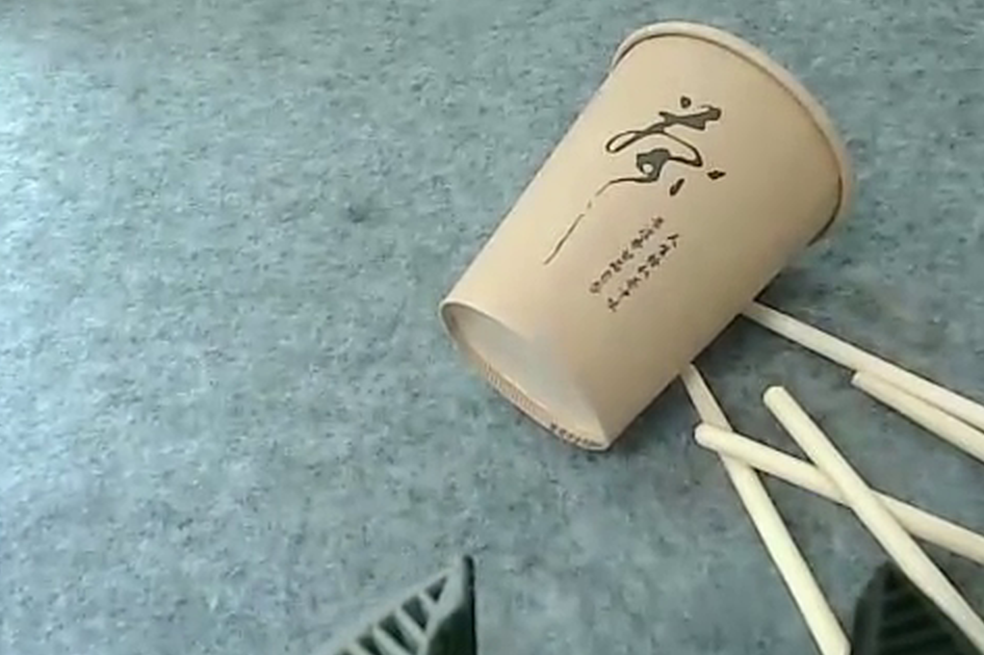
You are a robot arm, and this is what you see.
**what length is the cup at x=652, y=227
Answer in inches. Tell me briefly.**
It measures roughly 3.7 in.

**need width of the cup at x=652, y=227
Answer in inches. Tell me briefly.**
2.1 in, roughly.

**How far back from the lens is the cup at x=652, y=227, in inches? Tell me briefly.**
Maybe 7.5 in.

